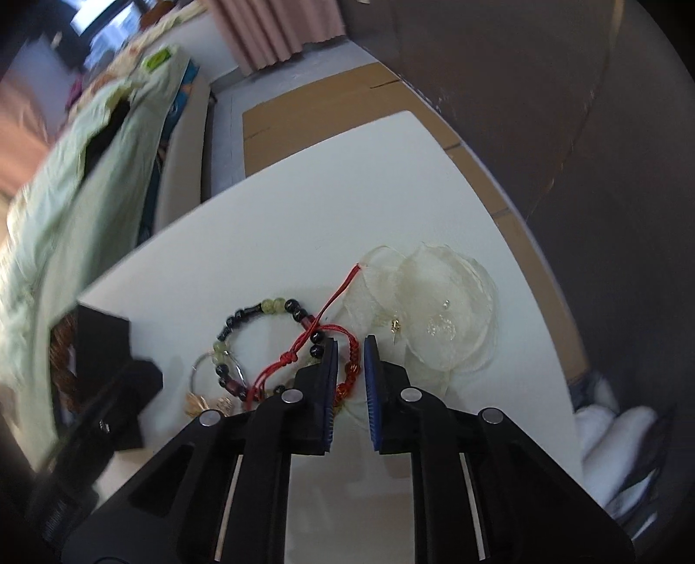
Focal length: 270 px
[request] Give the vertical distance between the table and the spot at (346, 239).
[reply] approx. 0.0 cm
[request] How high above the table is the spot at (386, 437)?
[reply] approx. 5.9 cm
